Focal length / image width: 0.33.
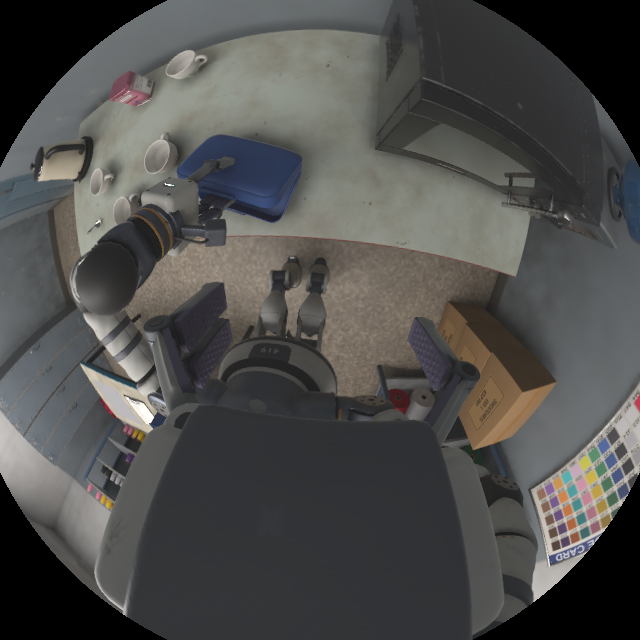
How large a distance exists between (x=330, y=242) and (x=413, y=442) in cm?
128.5

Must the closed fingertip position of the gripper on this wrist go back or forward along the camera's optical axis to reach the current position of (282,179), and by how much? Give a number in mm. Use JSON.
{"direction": "forward", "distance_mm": 151}

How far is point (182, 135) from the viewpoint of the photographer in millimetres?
306

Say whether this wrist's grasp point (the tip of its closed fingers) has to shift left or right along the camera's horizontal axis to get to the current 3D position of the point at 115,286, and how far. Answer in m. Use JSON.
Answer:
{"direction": "left", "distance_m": 0.167}

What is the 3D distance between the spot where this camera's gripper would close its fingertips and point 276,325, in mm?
684

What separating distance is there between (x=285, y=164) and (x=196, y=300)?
0.314 meters

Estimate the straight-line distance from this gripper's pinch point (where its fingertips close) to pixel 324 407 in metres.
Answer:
0.269

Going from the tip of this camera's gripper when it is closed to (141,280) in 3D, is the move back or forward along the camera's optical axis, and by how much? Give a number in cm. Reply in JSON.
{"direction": "forward", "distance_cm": 2.7}

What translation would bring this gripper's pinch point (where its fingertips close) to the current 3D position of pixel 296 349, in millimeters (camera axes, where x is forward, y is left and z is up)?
(369, 56, -70)

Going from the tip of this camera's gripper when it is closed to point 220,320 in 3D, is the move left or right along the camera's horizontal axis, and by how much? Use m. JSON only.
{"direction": "left", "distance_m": 0.065}

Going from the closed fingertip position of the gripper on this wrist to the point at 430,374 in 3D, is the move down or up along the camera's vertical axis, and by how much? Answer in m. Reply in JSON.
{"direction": "down", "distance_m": 0.029}

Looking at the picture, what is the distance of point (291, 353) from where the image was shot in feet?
1.580

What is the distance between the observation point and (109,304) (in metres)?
0.117

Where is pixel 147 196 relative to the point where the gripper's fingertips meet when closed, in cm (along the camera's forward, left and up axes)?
(1.0, 17.9, 12.8)

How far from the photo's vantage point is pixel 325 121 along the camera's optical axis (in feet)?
1.023

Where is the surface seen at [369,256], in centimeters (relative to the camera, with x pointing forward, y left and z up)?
(124.4, -30.3, 38.8)

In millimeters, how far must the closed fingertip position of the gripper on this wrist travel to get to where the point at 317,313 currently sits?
646

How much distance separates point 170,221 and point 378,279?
4.188 ft

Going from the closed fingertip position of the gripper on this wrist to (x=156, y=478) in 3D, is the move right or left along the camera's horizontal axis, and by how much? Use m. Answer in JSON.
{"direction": "left", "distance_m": 0.032}

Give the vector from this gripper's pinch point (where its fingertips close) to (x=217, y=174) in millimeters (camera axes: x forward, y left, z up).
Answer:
(124, 163, 232)
